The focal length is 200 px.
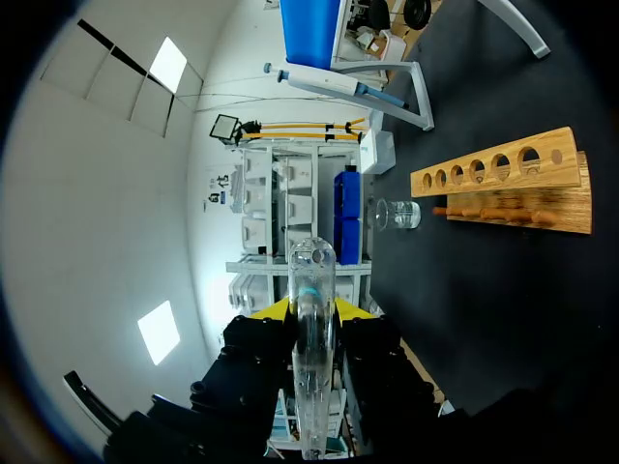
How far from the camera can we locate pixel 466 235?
242mm

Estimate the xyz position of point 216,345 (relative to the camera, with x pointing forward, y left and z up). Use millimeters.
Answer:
(2516, 1520, -1869)

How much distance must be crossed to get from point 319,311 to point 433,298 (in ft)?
1.04

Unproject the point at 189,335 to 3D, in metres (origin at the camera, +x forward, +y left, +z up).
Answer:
(2.151, 1.739, -1.538)

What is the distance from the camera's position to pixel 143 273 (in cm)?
148.6

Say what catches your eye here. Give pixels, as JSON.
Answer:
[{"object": "test tube", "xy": [311, 367]}]

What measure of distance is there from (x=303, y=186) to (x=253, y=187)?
1.564ft

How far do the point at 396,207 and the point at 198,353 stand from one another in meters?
3.33

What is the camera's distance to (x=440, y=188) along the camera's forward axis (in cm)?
19.7

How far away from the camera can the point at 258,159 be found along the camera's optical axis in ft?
5.88

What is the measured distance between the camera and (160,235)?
181.1cm

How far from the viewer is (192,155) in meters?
2.29

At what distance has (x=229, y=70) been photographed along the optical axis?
86.79 inches

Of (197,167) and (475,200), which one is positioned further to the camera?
(197,167)

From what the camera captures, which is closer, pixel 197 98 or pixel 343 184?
pixel 343 184

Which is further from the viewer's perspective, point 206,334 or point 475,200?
point 206,334

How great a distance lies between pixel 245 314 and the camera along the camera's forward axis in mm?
1957

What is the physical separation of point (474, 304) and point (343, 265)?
166.3 cm
